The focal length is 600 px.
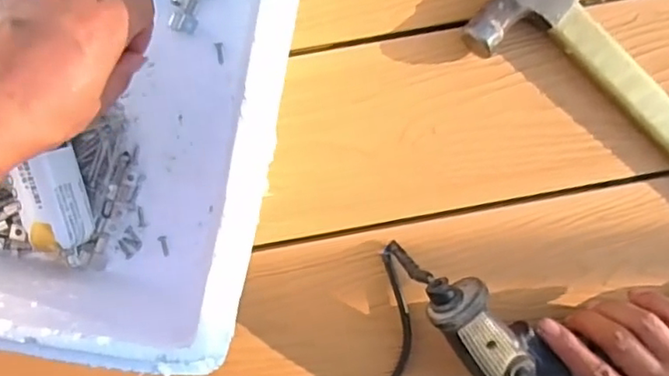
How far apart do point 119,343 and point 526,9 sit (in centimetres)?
37.4

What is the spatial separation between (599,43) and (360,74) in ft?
0.586

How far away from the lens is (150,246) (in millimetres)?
438

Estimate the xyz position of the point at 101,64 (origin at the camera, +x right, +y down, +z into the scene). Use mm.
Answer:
(-122, -65, 303)

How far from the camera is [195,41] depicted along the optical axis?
0.433m

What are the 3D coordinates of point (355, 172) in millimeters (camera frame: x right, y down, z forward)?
(15, -12, 489)

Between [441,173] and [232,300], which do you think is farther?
[441,173]

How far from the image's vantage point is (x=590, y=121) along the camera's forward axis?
0.521 meters

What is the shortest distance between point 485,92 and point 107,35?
30.8 cm

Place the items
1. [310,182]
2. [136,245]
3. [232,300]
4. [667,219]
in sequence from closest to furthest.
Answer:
[232,300] < [136,245] < [310,182] < [667,219]

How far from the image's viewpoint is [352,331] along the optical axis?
495mm

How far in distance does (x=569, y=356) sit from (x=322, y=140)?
24.1cm

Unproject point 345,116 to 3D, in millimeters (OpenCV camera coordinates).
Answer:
(7, -56, 480)

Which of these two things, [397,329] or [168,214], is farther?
[397,329]

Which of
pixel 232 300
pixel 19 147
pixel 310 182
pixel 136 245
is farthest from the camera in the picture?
pixel 310 182

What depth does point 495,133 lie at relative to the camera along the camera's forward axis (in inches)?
20.04

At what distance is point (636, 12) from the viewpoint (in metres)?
0.522

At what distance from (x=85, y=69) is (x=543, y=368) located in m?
0.384

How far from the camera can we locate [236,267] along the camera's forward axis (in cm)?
31.4

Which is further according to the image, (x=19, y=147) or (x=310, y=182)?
(x=310, y=182)

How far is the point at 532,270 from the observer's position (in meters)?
0.518

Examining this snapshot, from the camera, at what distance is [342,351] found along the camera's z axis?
494mm

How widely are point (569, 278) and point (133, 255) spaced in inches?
14.06
